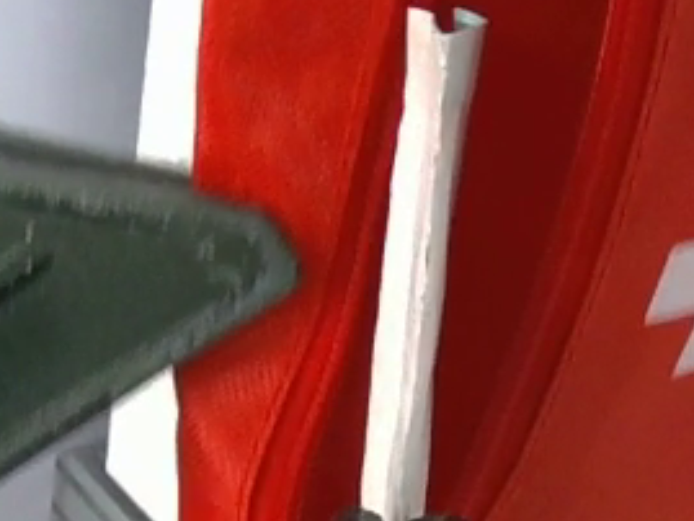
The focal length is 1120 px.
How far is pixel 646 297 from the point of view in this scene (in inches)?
5.87

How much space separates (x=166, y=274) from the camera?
0.534 ft

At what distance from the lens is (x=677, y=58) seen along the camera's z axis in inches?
5.23

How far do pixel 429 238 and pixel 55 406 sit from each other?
7.1 centimetres

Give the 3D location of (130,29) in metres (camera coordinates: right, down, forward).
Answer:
(-0.118, -0.126, 0.645)

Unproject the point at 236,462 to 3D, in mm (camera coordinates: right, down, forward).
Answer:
(-17, 31, 171)

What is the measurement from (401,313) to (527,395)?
0.080 ft

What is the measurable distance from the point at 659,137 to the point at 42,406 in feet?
0.319

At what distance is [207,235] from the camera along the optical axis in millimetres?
161

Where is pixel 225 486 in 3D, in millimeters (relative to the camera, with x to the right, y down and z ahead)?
(-19, 35, 173)

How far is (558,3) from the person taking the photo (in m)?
0.136

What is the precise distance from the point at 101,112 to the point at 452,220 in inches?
21.20

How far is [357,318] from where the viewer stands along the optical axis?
0.161 metres

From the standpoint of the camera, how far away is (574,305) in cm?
14.2

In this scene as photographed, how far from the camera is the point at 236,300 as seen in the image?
162 millimetres

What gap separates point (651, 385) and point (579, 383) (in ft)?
0.054

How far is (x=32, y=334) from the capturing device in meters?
0.167
